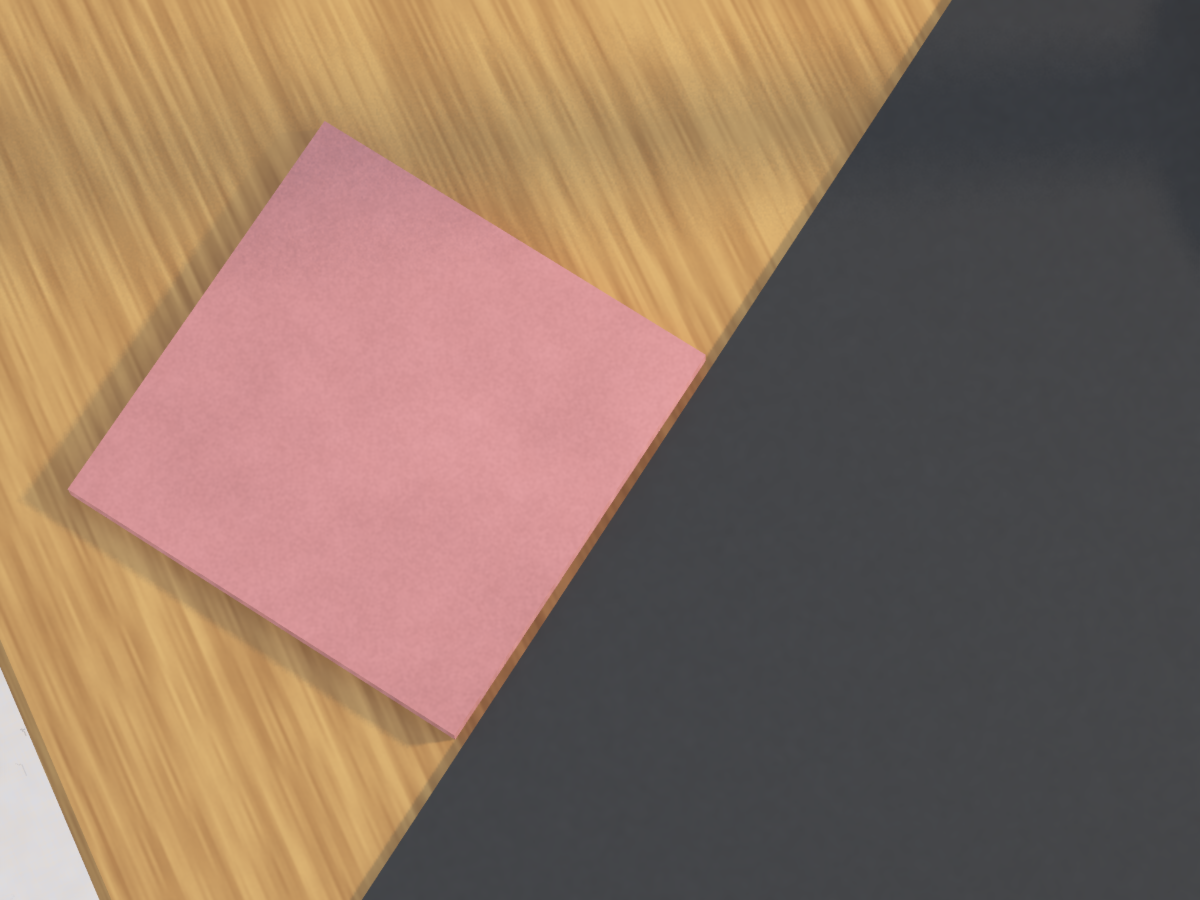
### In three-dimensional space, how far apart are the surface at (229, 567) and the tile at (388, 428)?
Around 3.7cm.

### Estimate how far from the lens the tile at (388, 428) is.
About 67.3cm from the camera.

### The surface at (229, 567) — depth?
It's roughly 66.7cm from the lens.

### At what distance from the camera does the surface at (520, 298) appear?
I'd say 67.9cm.

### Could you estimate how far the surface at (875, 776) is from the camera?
Estimated at 66.1cm.

